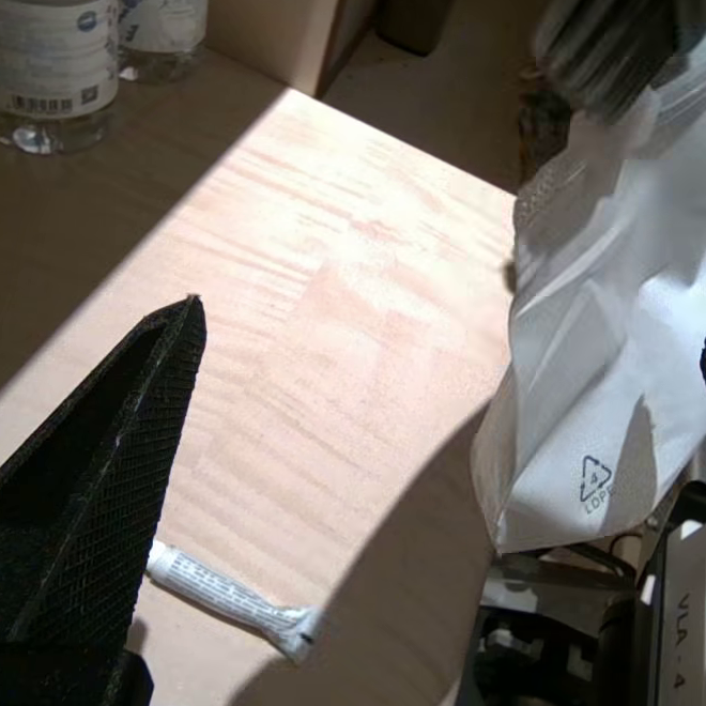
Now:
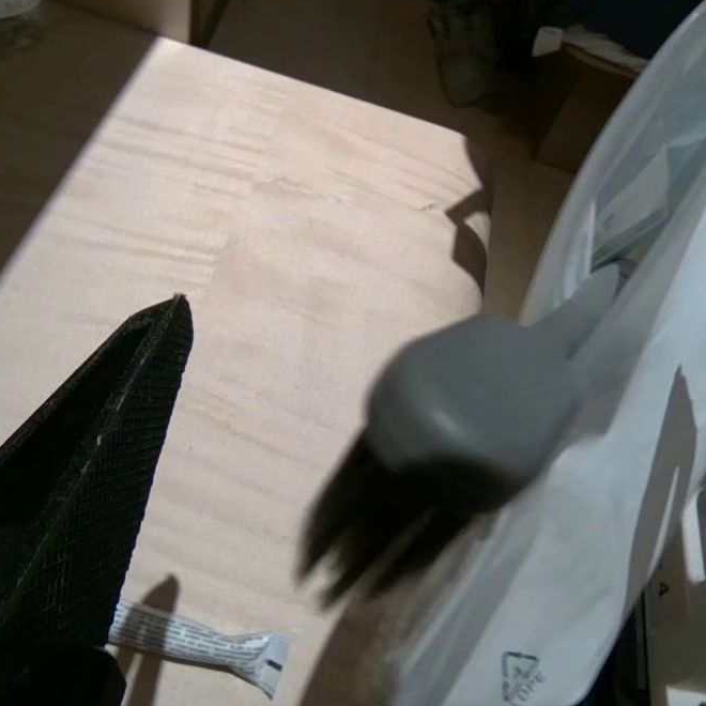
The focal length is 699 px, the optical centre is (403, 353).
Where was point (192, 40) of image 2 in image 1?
[316, 95]
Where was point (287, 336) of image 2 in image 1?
[360, 356]
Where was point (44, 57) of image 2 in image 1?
[190, 89]
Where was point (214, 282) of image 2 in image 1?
[304, 299]
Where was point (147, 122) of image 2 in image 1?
[267, 156]
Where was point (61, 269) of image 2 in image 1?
[176, 264]
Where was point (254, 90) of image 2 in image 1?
[363, 144]
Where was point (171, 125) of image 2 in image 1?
[288, 162]
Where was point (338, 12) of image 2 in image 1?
[435, 101]
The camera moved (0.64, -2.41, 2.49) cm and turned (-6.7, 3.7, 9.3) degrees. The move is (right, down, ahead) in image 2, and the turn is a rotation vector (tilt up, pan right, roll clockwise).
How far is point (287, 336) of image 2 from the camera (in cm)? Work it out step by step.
Same point in image 1: (360, 356)
Lens distortion: small
Corrected for the turn = (360, 356) rotated by (6.7, -3.7, -9.3) degrees = (309, 285)
Parallax in y = 285 - 336 = -51 px
Pixels from centre = 285 - 353 = -68 px
Depth = (focal length * move down - pixels from centre * move ahead) / parallax = (699 * (-2.41) - (-68) * 2.49) / (-51) = (-1684.59 - (-169.32)) / (-51) = -1515.27 / (-51) = 29.7 cm
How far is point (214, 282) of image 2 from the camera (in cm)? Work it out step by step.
Same point in image 1: (304, 299)
Lens distortion: small
Corrected for the turn = (304, 299) rotated by (6.7, -3.7, -9.3) degrees = (241, 236)
Parallax in y = 236 - 282 = -46 px
Pixels from centre = 236 - 353 = -117 px
Depth = (focal length * move down - pixels from centre * move ahead) / parallax = (699 * (-2.41) - (-117) * 2.49) / (-46) = (-1684.59 - (-291.33)) / (-46) = -1393.26 / (-46) = 30.3 cm
